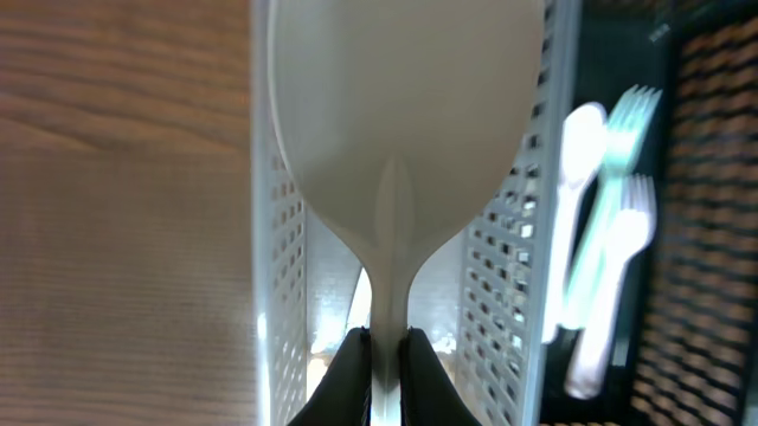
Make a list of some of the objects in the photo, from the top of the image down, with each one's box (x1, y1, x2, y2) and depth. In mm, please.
1. white plastic basket: [251, 0, 582, 426]; 231 mm
2. light green plastic fork: [561, 85, 661, 330]; 241 mm
3. white plastic spoon: [542, 103, 606, 343]; 238 mm
4. white plastic fork: [565, 176, 656, 399]; 252 mm

